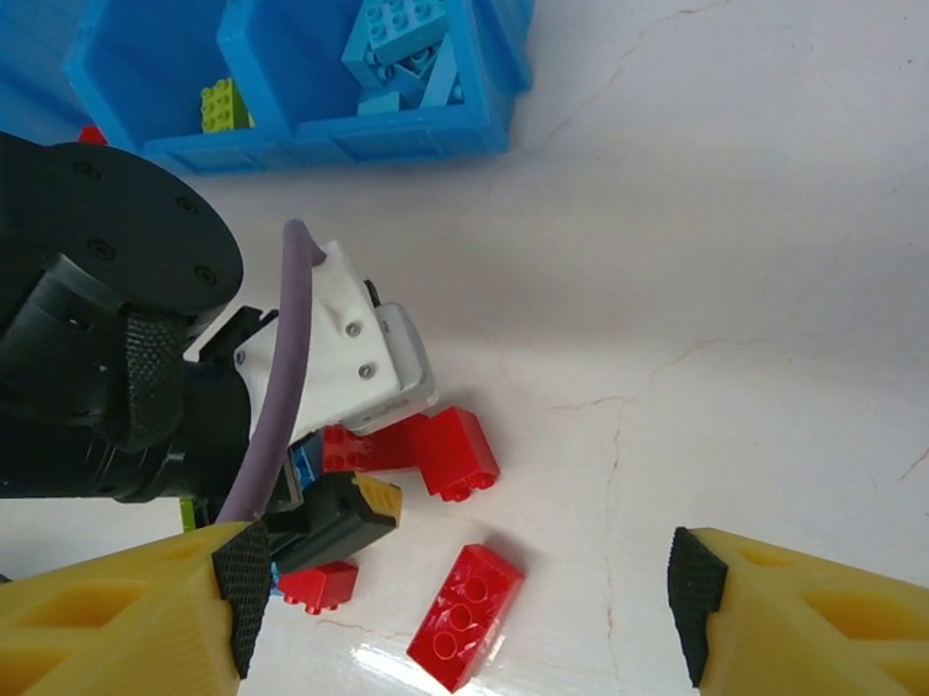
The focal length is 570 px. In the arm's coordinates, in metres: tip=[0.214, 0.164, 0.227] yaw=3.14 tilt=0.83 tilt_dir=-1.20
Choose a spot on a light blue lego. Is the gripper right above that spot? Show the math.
Light blue lego: pixel (404, 28)
Where the gripper would land: (630, 531)
Gap right in the image: about -0.110 m
Gap up in the image: about 0.311 m
Image right, in the arm's axes = (cos(yaw), sin(yaw)) = (cos(3.14), sin(3.14)) = (-1.000, 0.002)
Image up, in the arm's axes = (-sin(yaw), cos(yaw)) = (-0.002, -1.000)
Move = gap right * image right + gap up * image up = -0.110 * (-1.000, 0.002) + 0.311 * (-0.002, -1.000) = (0.109, -0.311) m
New position = tip + move = (0.214, 0.164) + (0.109, -0.311) = (0.323, -0.147) m
Distance to move = sqrt(0.109^2 + (-0.311)^2) = 0.330 m
Lined up (within 0.02 m)? 0.330 >= 0.02, so no
